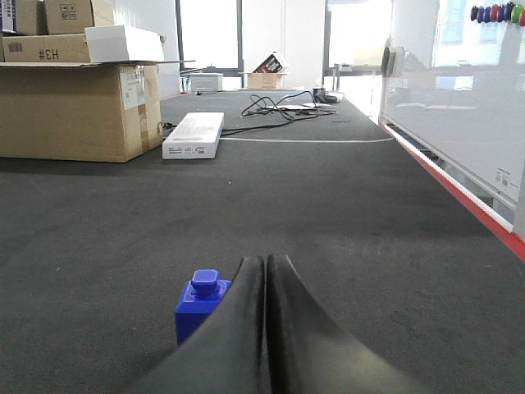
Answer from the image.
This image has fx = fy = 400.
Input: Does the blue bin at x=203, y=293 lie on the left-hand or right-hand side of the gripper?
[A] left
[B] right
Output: A
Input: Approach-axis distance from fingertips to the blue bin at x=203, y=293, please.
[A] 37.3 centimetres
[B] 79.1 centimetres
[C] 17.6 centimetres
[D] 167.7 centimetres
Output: C
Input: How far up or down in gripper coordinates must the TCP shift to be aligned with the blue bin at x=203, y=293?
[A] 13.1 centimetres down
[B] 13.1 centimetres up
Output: A
